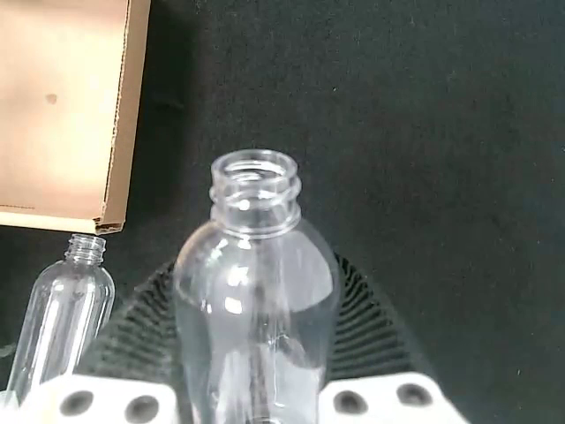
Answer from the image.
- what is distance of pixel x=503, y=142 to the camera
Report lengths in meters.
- Roughly 0.275 m.
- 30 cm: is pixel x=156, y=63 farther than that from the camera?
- No.
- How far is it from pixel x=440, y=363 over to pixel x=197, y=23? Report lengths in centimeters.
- Roughly 27.2 cm.
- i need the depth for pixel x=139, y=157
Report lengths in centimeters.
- Roughly 24.9 cm.
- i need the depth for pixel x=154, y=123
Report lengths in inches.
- Roughly 9.9 in.
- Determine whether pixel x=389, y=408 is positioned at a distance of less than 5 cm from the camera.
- No.
